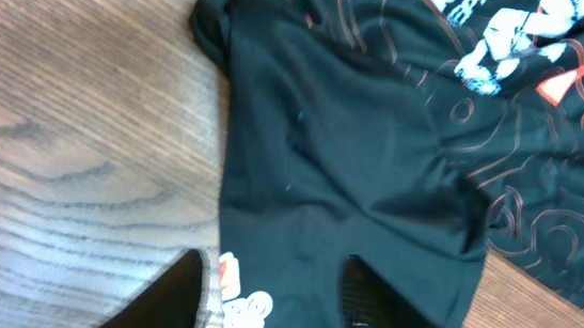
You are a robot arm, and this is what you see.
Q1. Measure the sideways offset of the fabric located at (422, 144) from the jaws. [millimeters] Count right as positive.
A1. 84

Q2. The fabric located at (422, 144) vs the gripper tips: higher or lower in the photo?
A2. higher

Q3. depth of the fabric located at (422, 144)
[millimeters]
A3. 197

